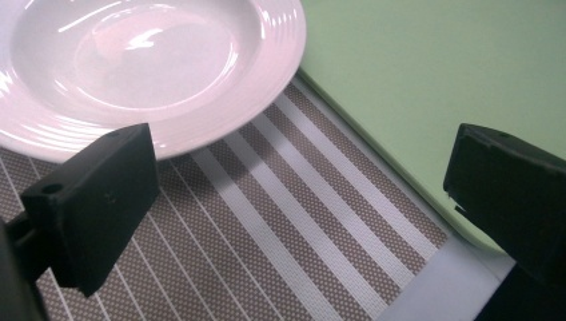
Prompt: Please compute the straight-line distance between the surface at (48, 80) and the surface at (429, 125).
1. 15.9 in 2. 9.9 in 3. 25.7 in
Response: 2. 9.9 in

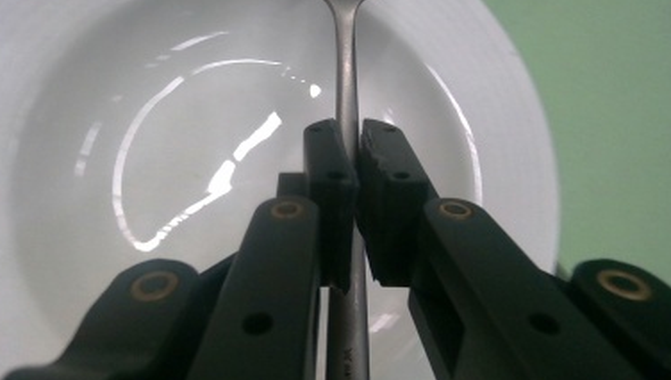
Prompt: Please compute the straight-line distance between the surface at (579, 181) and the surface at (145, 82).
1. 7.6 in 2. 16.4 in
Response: 1. 7.6 in

